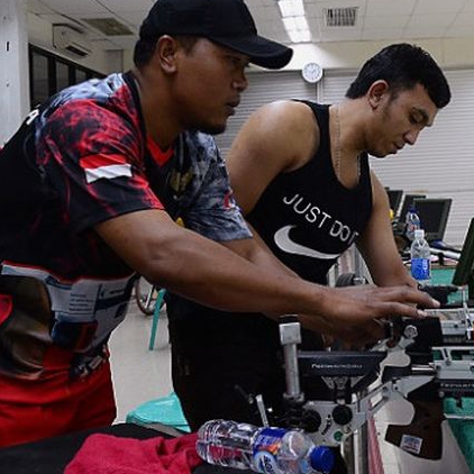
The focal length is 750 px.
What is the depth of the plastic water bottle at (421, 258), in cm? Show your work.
Edge pixels: (420, 228), (420, 282)
True span ≈ 25.0 cm
Span in the image = 282 - 228 = 54 px
Distance = focal length × true span / span in the image = 750 × 25.0 / 54 = 347.2 cm
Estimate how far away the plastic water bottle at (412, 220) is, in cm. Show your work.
Edge pixels: (411, 205), (412, 240)
True span ≈ 22.6 cm
Span in the image = √((412 - 411)² + (240 - 205)²) = 35 px
Distance = focal length × true span / span in the image = 750 × 22.6 / 35 = 484.3 cm
